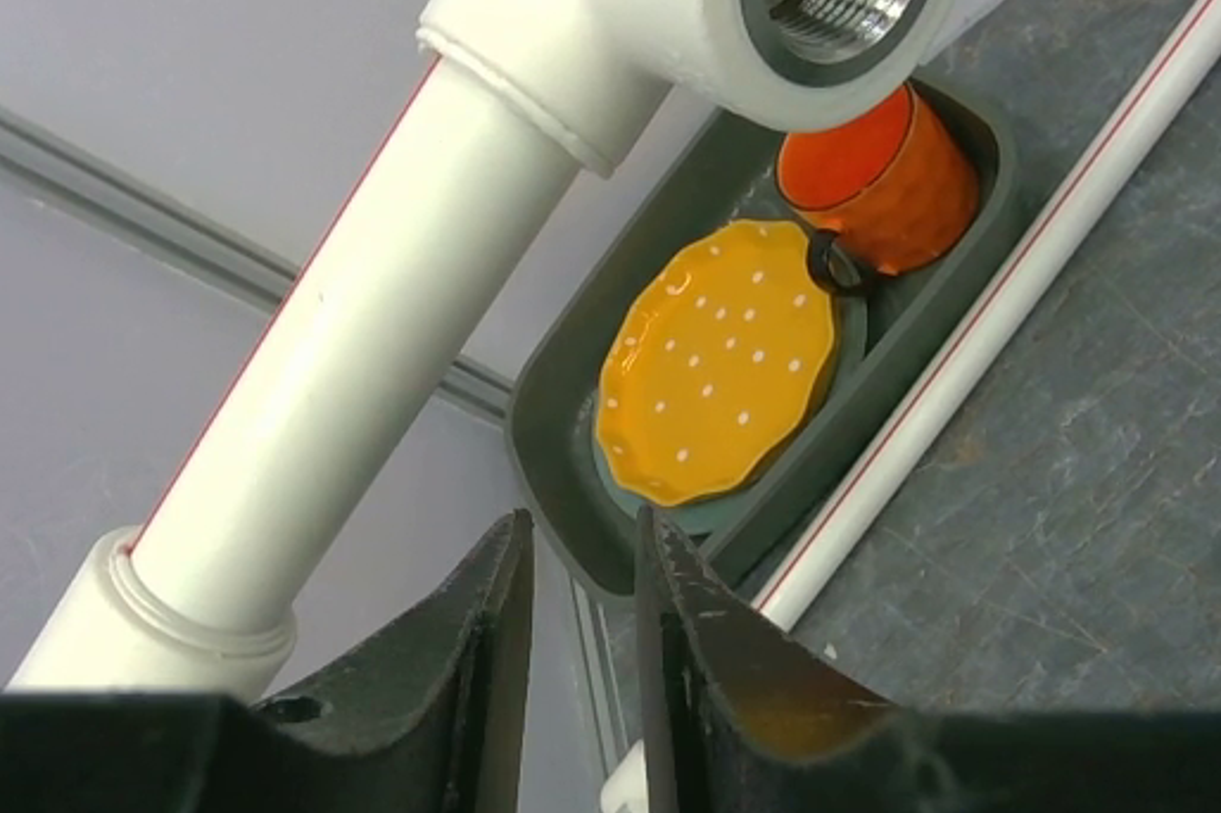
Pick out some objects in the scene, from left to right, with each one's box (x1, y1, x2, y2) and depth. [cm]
- white plastic pipe: [12, 62, 580, 697], 12.1 cm
- gray plate: [506, 74, 1029, 597], 65.0 cm
- gray plate: [589, 250, 867, 537], 55.3 cm
- yellow plate: [596, 219, 839, 506], 59.2 cm
- orange mug: [777, 83, 979, 276], 48.5 cm

